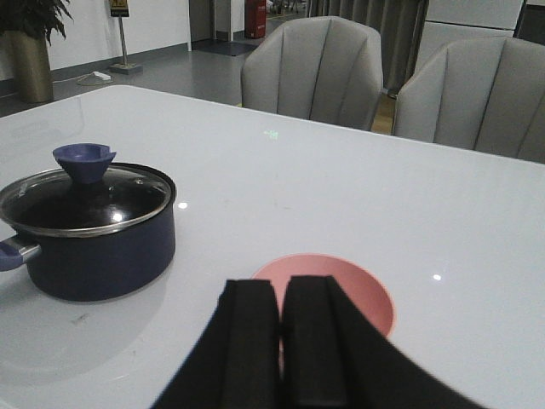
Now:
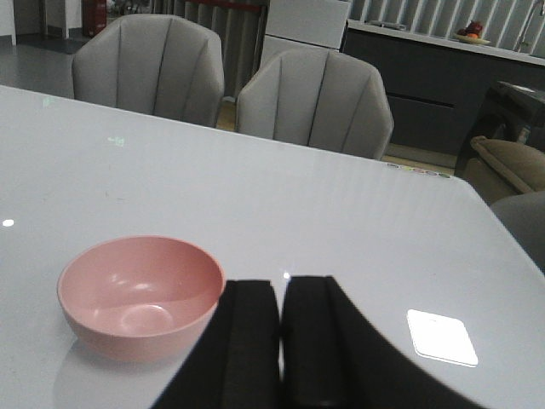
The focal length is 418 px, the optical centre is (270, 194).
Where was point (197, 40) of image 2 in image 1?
[356, 39]
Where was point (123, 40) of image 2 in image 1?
[286, 46]
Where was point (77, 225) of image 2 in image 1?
[251, 232]
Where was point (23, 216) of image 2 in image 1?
[207, 222]
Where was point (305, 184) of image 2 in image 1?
[476, 196]
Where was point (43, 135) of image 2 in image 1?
[221, 145]
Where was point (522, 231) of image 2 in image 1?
out of view
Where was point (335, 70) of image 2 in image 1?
[513, 59]
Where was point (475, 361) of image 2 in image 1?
out of view
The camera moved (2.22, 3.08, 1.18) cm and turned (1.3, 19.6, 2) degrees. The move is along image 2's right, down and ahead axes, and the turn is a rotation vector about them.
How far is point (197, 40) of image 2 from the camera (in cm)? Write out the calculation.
In image 1: (356, 39)
Lens distortion: small
Without the rotation = (356, 39) rotated by (-1.3, -19.6, -2) degrees = (206, 51)
Parallax in y = 51 - 40 = 11 px
Pixels from centre = 51 - 194 = -143 px
Depth = (focal length * move down - pixels from centre * move ahead) / parallax = (418 * 3.08 - (-143) * 1.18) / 11 = (1287.44 - (-168.74)) / 11 = 1456.18 / 11 = 132.4 cm
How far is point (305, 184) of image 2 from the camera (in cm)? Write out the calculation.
In image 1: (476, 196)
Lens distortion: small
Without the rotation = (476, 196) rotated by (-1.3, -19.6, -2) degrees = (319, 201)
Parallax in y = 201 - 184 = 17 px
Pixels from centre = 201 - 194 = 7 px
Depth = (focal length * move down - pixels from centre * move ahead) / parallax = (418 * 3.08 - 7 * 1.18) / 17 = (1287.44 - 8.26) / 17 = 1279.18 / 17 = 75.2 cm
